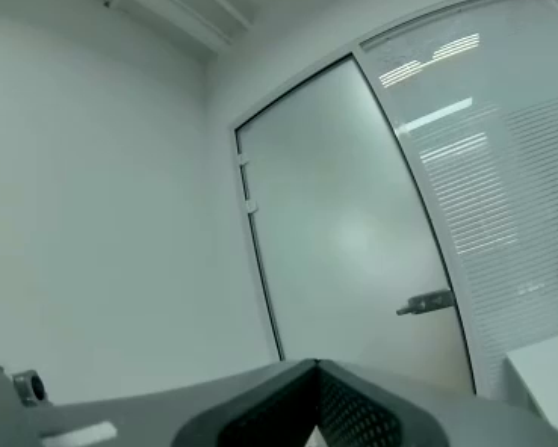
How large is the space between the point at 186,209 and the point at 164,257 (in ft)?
1.103

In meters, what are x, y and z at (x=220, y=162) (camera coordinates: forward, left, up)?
(1.518, 0.394, 0.407)

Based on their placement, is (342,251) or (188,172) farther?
(188,172)

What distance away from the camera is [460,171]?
69.2cm

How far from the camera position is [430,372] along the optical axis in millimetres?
629

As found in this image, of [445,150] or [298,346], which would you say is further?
[298,346]

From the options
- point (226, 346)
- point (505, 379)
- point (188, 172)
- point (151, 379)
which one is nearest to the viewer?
point (505, 379)

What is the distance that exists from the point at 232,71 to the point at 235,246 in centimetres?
143.7

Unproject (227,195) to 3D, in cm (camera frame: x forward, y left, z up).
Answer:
(140.5, 31.4, 17.2)

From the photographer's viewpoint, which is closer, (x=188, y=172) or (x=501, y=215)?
(x=501, y=215)

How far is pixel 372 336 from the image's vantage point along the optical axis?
79.5 cm

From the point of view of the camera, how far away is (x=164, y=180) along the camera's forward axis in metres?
1.314

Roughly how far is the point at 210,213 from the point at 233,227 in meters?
0.238

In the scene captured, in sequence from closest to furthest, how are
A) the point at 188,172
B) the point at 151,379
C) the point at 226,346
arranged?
the point at 151,379, the point at 226,346, the point at 188,172

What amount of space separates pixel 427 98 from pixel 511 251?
0.713m

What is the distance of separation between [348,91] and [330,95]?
0.102m

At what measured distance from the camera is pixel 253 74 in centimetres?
153.9

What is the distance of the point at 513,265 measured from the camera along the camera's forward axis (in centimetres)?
52.5

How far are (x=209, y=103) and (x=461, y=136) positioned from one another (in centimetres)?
179.1

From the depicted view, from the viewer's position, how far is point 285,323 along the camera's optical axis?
1.051 m

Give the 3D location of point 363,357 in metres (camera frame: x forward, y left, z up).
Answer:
(0.798, -0.338, -0.551)

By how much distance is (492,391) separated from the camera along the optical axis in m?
0.455

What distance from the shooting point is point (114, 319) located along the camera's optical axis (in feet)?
2.762
